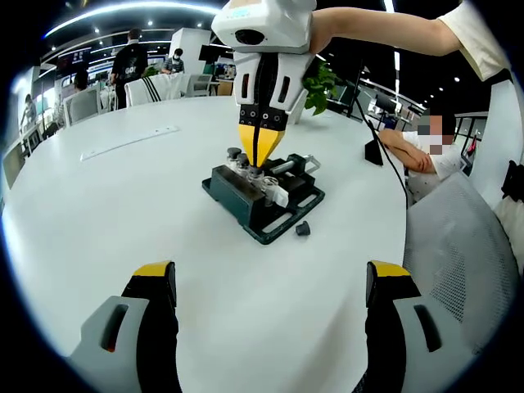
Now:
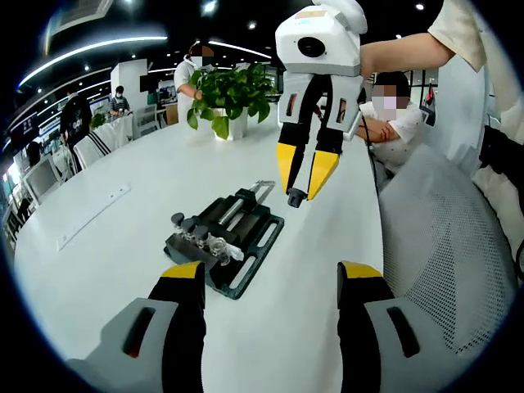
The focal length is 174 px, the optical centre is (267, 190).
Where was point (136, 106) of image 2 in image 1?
[191, 71]
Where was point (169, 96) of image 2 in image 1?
[225, 73]
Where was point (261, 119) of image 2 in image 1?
[316, 113]
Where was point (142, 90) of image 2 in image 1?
[200, 58]
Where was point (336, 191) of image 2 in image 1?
[372, 191]
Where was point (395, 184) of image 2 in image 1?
[421, 202]
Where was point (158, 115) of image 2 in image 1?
[211, 86]
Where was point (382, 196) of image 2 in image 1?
[410, 210]
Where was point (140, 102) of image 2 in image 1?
[196, 69]
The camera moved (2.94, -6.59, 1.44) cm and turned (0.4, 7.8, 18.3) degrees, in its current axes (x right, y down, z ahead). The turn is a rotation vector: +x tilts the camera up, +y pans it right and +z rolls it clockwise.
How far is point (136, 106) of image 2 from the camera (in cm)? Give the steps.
Match in image 1: (191, 71)
Lens distortion: too large to triangulate
Estimated depth ≈ 256.6 cm
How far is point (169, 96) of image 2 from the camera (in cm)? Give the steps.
Match in image 1: (225, 73)
Lens distortion: too large to triangulate
Estimated depth ≈ 393.8 cm
